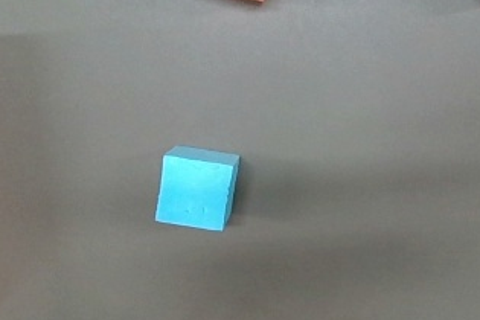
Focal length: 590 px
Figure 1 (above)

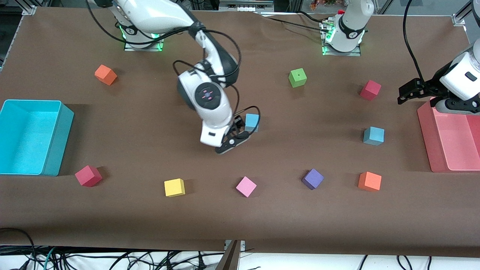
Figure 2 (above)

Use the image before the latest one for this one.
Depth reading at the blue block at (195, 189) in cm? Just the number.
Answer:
51.4
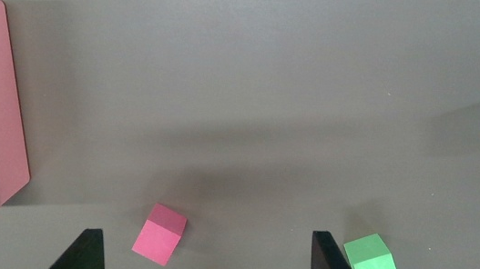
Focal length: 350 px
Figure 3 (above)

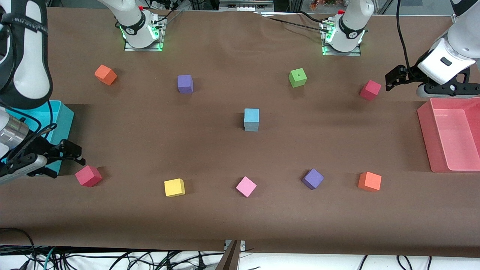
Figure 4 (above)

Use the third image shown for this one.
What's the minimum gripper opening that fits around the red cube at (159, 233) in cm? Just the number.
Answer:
6.0
